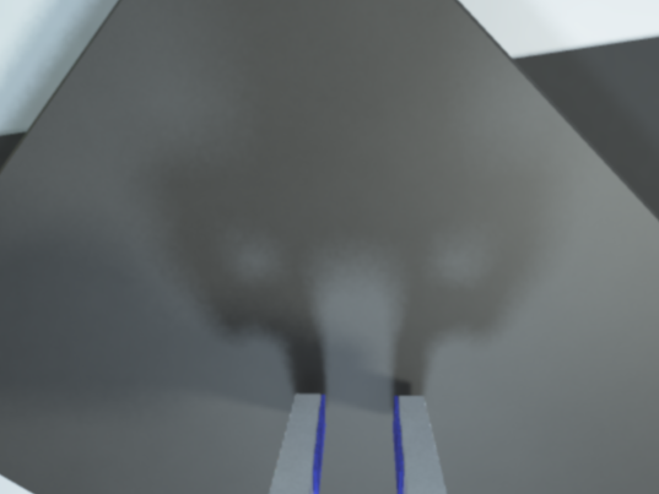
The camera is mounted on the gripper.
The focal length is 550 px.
Please identify which of the box at [334, 260] and the point at [651, 493] is nearest the camera. The box at [334, 260]
I wonder if the point at [550, 47] is further away from the camera than the point at [584, 140]. Answer yes or no. Yes
Give the depth of the point at [133, 369] relative to the camera. Use millimeters. 145 mm
